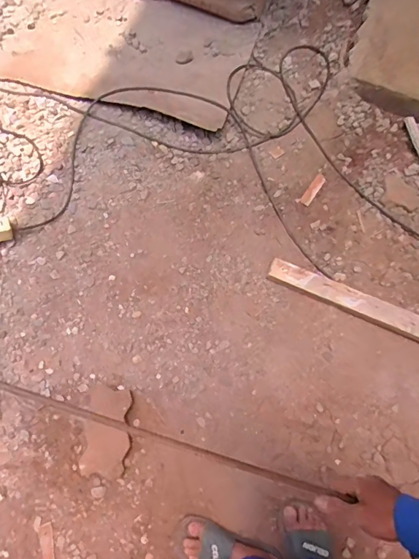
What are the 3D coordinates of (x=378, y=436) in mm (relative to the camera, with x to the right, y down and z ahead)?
(412, 385, 1142)

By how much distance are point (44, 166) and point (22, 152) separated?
7.3cm

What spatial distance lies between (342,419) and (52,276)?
84.1 centimetres

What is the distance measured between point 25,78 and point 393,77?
41.85 inches

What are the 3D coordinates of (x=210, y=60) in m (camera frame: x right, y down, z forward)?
(0.002, -0.673, 1.363)

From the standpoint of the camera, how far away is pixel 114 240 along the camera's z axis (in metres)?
1.239

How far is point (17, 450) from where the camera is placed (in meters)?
1.107

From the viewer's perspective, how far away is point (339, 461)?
1139mm

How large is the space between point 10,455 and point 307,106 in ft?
4.100

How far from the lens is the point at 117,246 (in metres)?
1.237

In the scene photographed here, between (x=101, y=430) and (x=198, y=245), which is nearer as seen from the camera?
(x=101, y=430)

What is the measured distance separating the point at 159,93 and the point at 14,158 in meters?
0.466

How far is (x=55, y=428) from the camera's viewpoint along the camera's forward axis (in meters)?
1.121

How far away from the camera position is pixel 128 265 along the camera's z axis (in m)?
1.229

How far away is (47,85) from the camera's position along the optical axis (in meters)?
1.301

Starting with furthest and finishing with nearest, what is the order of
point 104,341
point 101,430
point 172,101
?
point 172,101, point 104,341, point 101,430

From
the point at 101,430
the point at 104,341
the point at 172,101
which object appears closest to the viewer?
the point at 101,430

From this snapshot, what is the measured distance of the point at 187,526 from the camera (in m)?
1.074

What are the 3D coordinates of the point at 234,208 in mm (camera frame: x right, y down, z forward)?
(70, -206, 1295)

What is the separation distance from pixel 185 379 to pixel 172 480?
242mm

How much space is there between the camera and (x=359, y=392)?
1.169 meters

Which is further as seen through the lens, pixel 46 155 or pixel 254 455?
pixel 46 155
